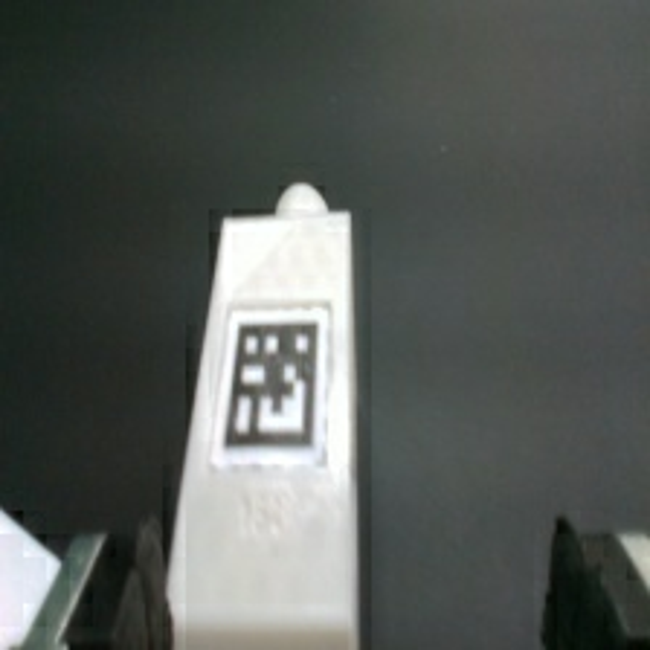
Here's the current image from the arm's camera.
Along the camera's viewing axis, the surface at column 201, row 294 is 6.7 in out.
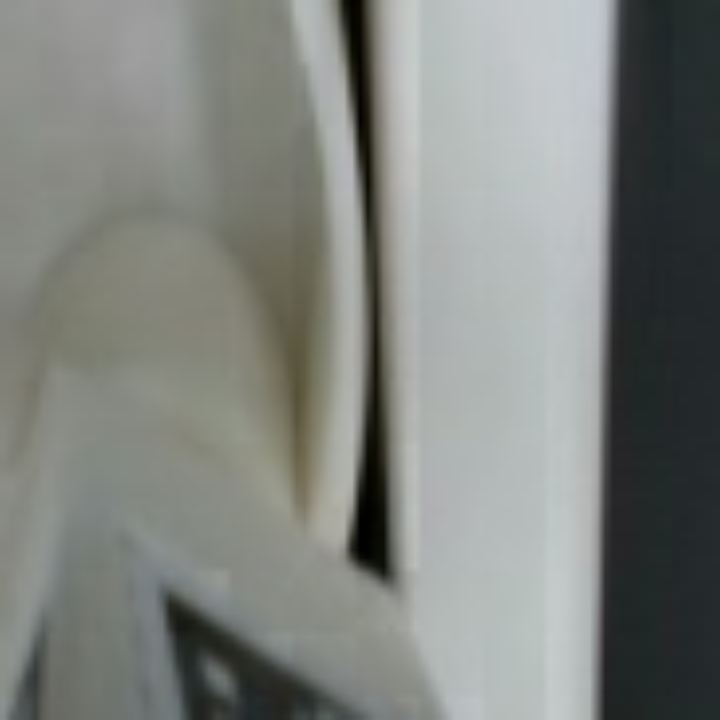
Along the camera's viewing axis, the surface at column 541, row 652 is 5.3 in out.
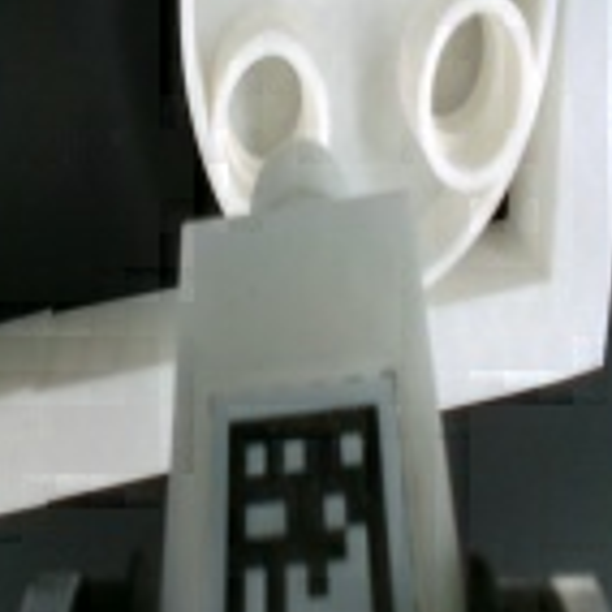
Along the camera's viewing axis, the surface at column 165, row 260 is 8.6 in out.
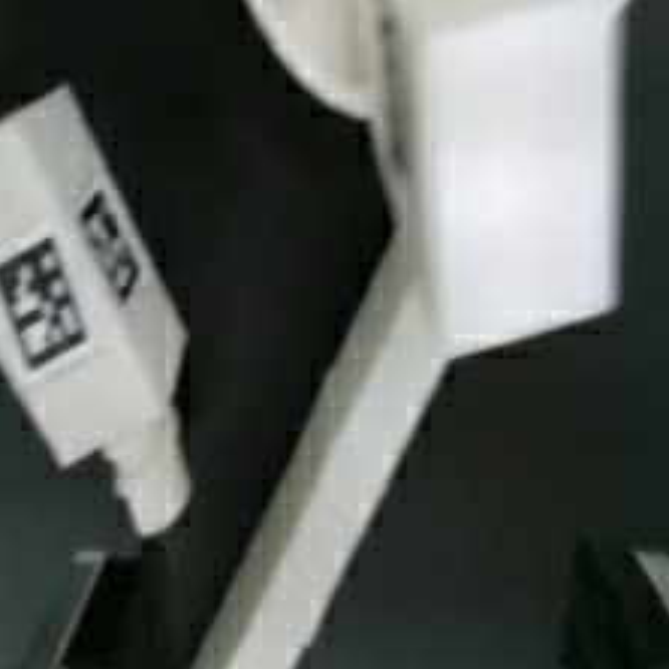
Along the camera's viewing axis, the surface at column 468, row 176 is 3.4 in out.
